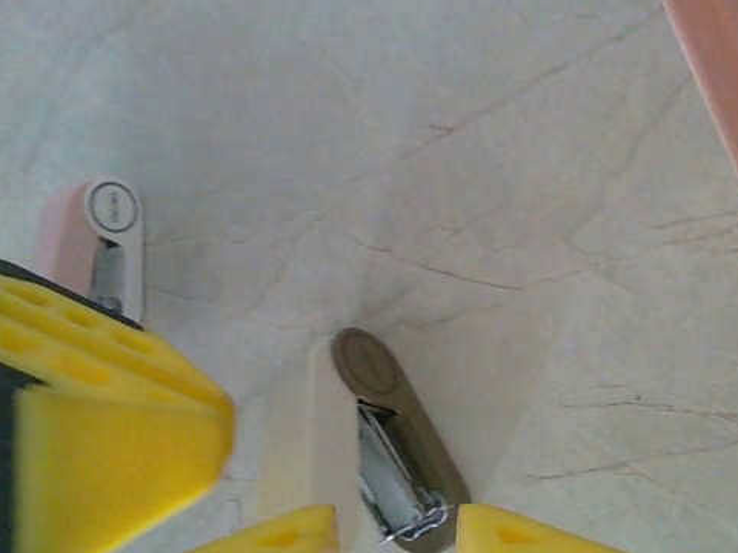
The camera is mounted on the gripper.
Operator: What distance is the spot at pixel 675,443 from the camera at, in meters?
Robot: 0.134
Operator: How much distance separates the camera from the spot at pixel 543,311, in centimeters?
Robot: 15.5
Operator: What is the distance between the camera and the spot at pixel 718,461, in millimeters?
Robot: 129
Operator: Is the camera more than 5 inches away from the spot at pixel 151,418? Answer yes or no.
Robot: no
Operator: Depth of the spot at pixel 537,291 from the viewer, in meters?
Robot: 0.157
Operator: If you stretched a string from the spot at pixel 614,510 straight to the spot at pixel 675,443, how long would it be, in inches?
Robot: 0.9
